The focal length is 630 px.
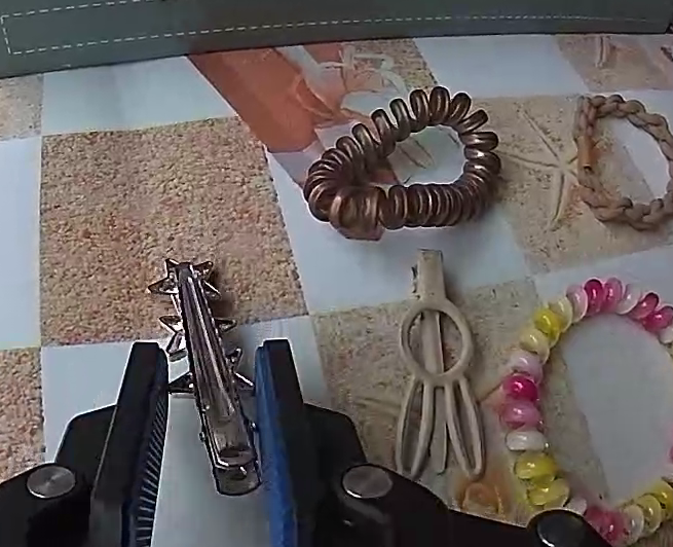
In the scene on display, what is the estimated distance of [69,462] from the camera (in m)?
0.085

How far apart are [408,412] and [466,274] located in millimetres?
44

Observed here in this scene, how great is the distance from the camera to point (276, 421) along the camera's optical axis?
100mm

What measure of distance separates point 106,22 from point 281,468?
0.465 feet

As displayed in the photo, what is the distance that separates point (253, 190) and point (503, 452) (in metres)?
0.093

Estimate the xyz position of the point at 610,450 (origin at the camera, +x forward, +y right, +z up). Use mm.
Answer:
(146, 70, -45)

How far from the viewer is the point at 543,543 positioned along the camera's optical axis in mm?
75

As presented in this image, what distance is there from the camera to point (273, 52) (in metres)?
0.198

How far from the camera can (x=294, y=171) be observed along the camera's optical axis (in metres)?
0.173

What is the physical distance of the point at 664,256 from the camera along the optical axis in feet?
0.601

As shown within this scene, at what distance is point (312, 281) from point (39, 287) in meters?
0.067

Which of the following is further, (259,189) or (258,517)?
(259,189)

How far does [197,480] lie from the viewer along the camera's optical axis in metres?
0.126

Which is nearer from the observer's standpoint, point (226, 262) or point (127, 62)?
point (226, 262)

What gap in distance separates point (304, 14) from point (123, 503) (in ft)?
0.525

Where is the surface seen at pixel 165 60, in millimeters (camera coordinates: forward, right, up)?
(188, -53, 68)

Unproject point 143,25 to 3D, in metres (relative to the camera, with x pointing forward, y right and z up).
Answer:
(0.173, -0.057, 0.074)

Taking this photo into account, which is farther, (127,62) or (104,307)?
(127,62)

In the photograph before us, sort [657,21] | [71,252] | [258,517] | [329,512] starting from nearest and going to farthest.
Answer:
[329,512] → [258,517] → [71,252] → [657,21]

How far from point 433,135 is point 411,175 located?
0.019 m

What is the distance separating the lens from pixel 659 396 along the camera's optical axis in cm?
15.7

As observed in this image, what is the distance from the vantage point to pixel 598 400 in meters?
0.153

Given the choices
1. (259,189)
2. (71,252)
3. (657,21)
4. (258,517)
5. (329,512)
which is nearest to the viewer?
(329,512)
